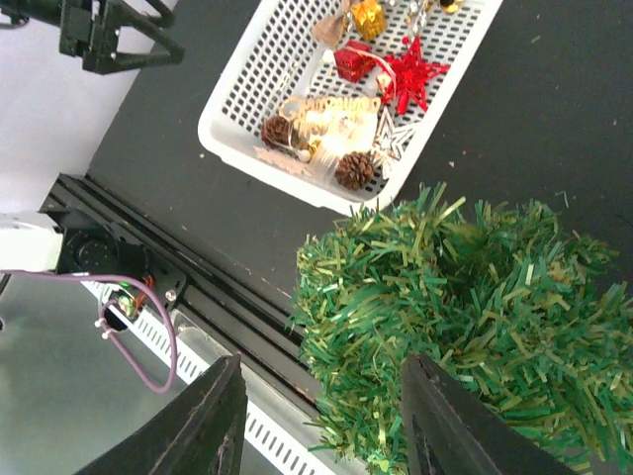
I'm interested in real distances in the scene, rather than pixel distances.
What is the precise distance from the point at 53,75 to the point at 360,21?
0.541 metres

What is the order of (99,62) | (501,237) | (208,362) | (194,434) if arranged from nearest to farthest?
(194,434) < (501,237) < (99,62) < (208,362)

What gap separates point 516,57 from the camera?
428 millimetres

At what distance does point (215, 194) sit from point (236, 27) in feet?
0.941

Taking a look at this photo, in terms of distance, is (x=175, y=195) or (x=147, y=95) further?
(x=147, y=95)

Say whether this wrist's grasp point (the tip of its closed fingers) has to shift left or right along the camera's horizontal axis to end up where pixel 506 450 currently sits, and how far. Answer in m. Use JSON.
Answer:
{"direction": "right", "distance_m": 0.024}

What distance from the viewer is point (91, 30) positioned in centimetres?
32.9

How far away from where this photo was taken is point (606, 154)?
372 mm

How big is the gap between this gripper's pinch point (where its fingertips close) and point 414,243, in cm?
8.6

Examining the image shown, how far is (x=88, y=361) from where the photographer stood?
59.5 centimetres

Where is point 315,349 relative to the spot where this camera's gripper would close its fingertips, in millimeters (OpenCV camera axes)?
(-1, 30, 126)

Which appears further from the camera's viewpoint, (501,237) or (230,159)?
(230,159)

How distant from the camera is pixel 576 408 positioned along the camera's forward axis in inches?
6.70

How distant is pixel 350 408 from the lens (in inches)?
7.47

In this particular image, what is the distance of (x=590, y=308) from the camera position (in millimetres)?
166

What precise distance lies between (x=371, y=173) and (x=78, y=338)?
0.531 metres

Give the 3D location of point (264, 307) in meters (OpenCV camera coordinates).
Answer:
(-0.062, 0.088, 0.497)

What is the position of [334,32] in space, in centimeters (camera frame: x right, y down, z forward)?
(3.0, -27.7, 51.5)

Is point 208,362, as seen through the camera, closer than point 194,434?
No

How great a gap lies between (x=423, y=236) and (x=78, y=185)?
733 millimetres

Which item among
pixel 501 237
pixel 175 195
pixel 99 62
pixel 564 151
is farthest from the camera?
pixel 175 195

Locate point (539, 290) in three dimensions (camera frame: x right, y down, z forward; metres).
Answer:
(0.089, 0.020, 0.151)

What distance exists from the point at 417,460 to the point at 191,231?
53.5cm

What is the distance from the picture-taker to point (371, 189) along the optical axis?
463 mm

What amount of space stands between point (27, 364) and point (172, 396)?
331 millimetres

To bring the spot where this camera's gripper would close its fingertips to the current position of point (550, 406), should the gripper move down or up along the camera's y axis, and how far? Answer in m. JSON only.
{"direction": "down", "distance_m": 0.039}

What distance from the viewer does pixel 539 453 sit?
0.171ft
